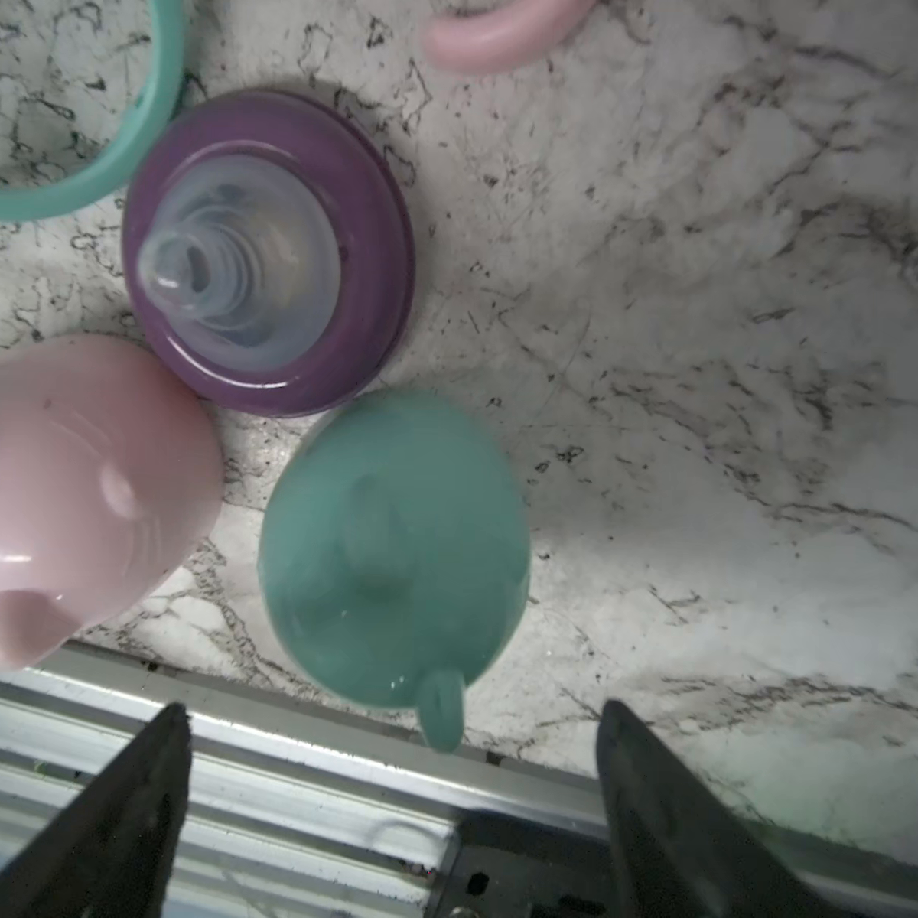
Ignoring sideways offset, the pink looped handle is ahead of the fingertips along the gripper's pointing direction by 6.1 cm.
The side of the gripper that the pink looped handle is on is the right.
